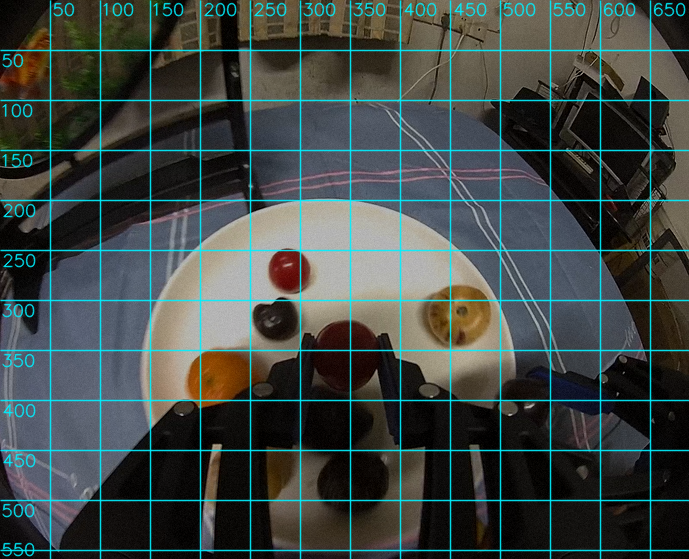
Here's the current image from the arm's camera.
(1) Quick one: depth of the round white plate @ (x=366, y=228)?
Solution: 21.7 centimetres
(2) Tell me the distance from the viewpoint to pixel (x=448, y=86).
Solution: 79.6 centimetres
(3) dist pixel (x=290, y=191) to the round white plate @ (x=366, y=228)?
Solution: 9.4 centimetres
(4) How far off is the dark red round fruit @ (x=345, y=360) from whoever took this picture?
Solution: 10.4 centimetres
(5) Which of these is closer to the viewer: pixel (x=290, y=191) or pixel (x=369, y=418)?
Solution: Pixel (x=369, y=418)
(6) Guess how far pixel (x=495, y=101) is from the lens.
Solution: 80.1 centimetres
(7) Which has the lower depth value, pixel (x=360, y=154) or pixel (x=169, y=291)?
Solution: Pixel (x=169, y=291)
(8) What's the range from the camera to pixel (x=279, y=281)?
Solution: 18.2 centimetres
